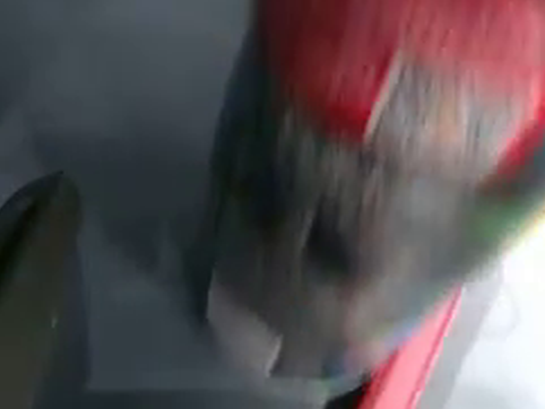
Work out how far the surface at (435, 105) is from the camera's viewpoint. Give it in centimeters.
about 10.2 centimeters
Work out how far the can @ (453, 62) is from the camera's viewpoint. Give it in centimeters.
about 9.6 centimeters
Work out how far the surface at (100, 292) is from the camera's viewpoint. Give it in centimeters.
about 23.1 centimeters
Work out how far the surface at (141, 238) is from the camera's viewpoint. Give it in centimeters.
about 24.0 centimeters
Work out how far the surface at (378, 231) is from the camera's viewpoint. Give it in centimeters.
about 12.4 centimeters
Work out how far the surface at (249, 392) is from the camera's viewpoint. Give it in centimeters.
about 22.1 centimeters
